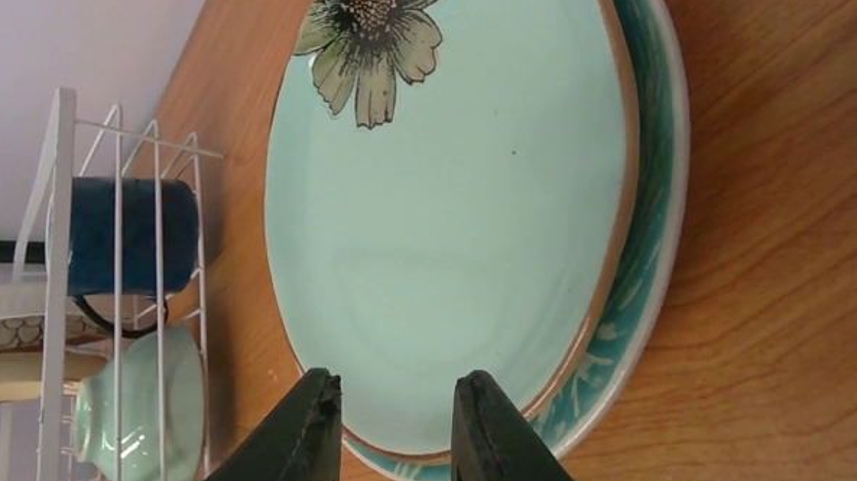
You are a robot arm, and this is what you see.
Q1. In an unaltered print of this photo, which half, left or right, should you tell a friend to check for the part of the teal-and-red-rimmed plate at pixel <651, 130>?
A1. right

Q2. If someone accidentally deleted half the image and the part of the teal-and-red-rimmed plate at pixel <651, 130> survived, which half went, left or right?
A2. left

